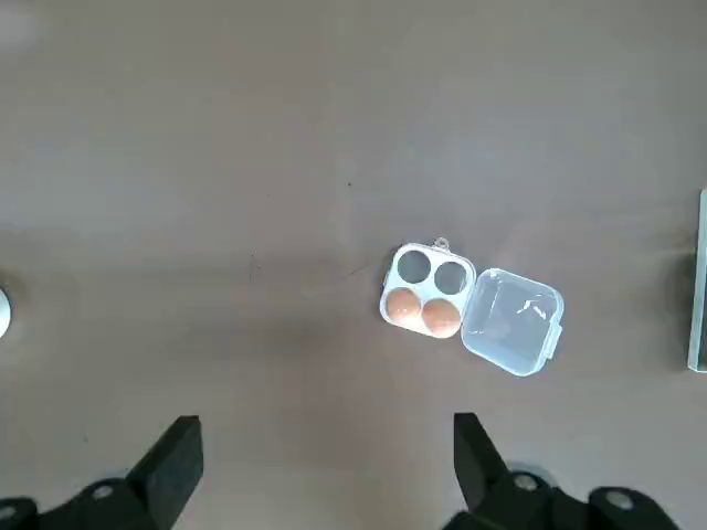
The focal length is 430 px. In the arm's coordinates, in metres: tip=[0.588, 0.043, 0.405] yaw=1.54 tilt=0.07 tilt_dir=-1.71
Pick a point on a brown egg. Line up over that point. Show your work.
Brown egg: at (440, 315)
Spot straight below the gripper: (369, 275)
Gap right in the image ≈ 0.082 m
Gap up in the image ≈ -0.036 m
Image right, in the arm's axes = (cos(yaw), sin(yaw)) = (cos(1.54), sin(1.54)) = (0.031, 1.000)
Image up, in the arm's axes = (-sin(yaw), cos(yaw)) = (-1.000, 0.031)
Move = gap right * image right + gap up * image up = 0.082 * (0.031, 1.000) + (-0.036) * (-1.000, 0.031) = (0.039, 0.081) m
Goal = tip + move = (0.588, 0.043) + (0.039, 0.081) = (0.627, 0.124) m
Distance to move = sqrt(0.039^2 + 0.081^2) = 0.090 m
Lined up to begin with (within 0.02 m)? 0.090 >= 0.02, so no
